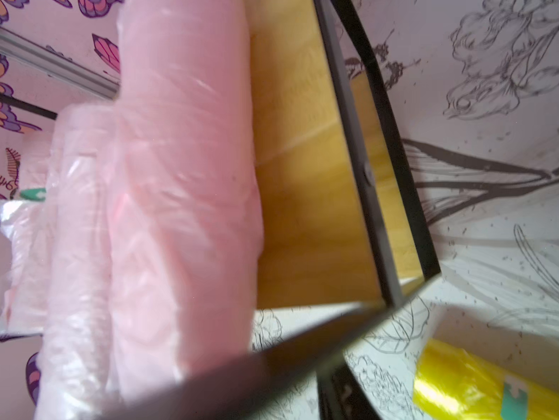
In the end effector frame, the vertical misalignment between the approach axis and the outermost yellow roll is 70 millimeters down.
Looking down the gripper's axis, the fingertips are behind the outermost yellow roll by 28 millimeters.
